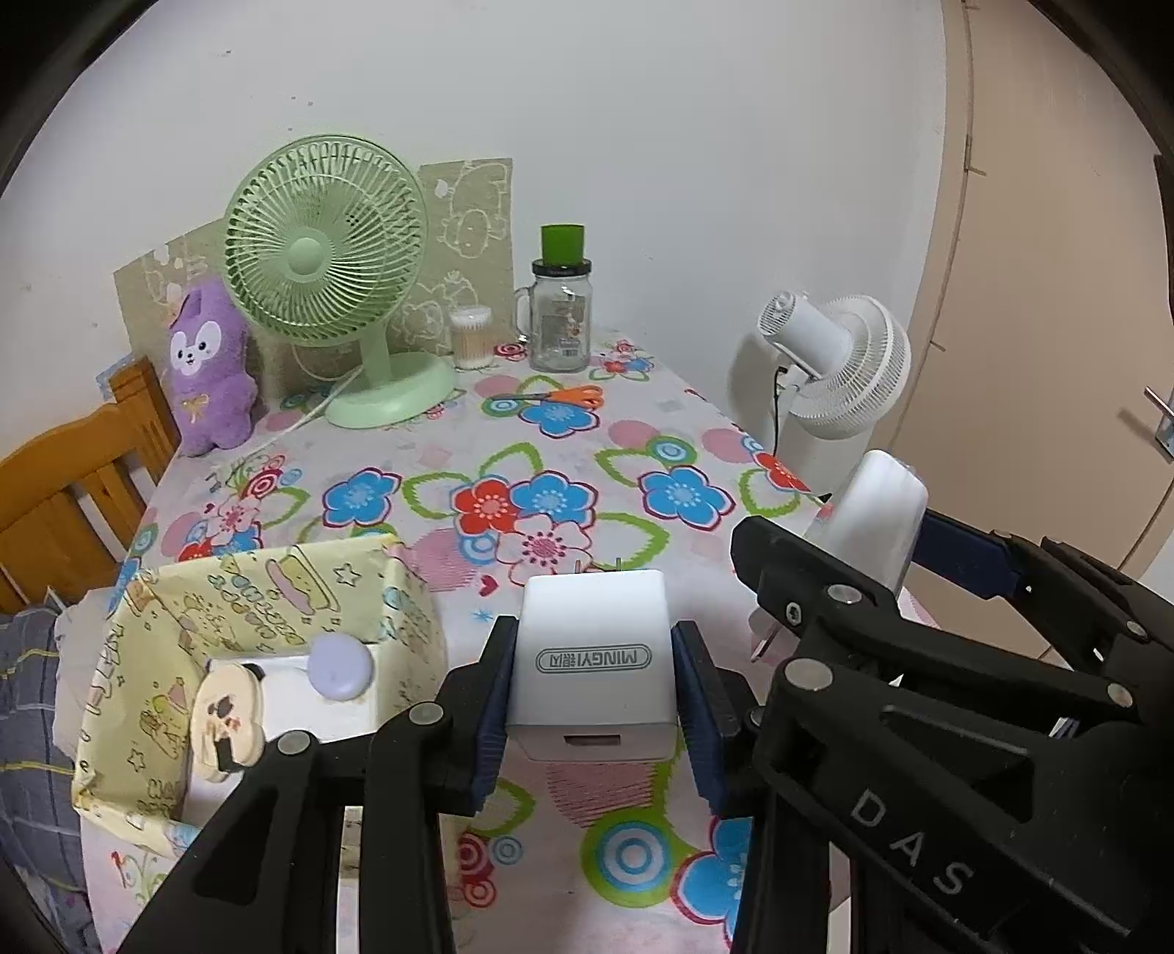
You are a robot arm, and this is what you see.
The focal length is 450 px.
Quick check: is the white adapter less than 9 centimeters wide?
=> yes
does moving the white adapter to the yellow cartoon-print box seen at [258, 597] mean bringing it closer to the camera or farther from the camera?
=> farther
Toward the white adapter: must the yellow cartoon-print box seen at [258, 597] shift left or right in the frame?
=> right
